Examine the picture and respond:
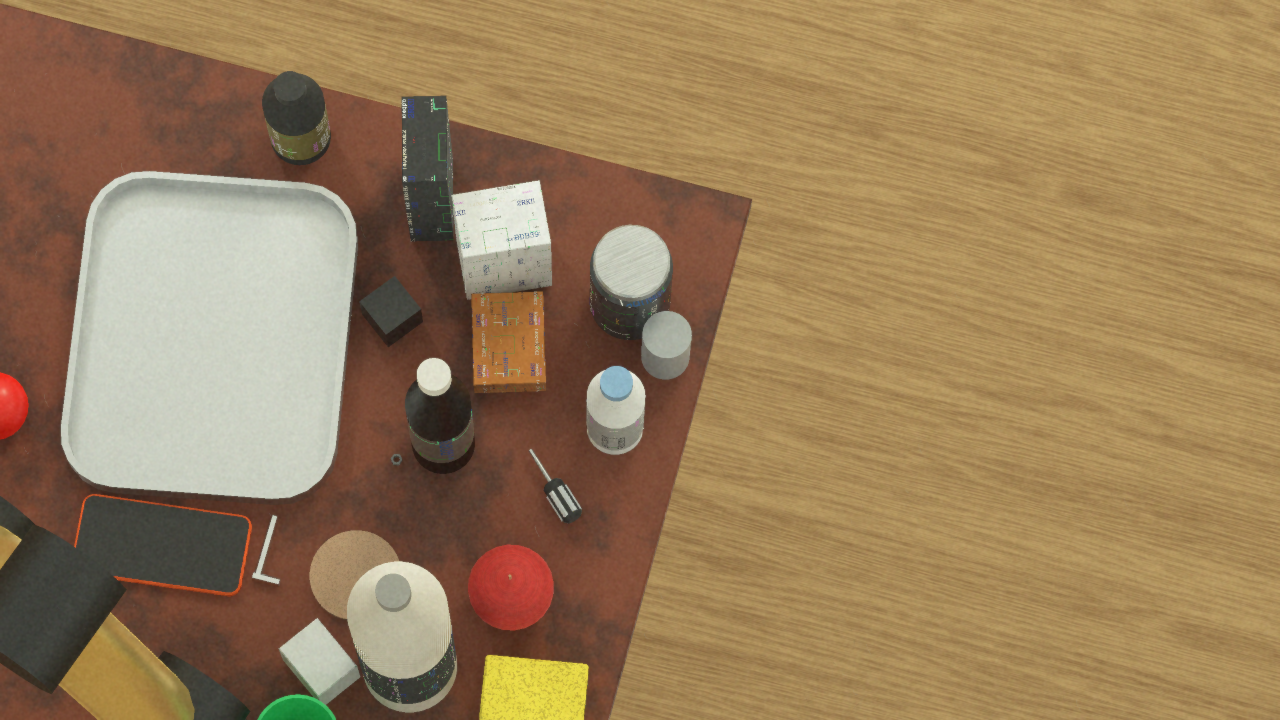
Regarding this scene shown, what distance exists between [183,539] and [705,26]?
129.7 cm

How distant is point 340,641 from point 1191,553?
4.198ft

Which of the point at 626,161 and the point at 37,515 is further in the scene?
the point at 626,161

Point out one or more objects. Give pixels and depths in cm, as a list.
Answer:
- bottle [615, 410]: 323.1 cm

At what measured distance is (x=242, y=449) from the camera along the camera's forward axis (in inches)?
131.51

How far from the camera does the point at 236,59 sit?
433.1 centimetres

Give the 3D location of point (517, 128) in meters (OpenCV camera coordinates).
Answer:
(-0.149, -0.282, 4.311)

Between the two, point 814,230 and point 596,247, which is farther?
point 814,230

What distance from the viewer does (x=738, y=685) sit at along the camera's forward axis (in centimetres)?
411.8

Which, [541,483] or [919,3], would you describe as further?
[919,3]

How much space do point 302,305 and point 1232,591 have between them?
1322 mm

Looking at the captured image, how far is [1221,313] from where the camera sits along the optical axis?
425.7cm

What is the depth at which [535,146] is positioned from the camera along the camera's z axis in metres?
3.435

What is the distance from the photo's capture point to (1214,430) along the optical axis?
13.829ft

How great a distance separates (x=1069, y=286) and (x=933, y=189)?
203 mm

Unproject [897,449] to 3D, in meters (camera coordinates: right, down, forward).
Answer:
(0.306, 0.106, 4.202)

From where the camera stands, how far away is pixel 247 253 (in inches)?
133.71

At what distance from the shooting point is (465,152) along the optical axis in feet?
11.262
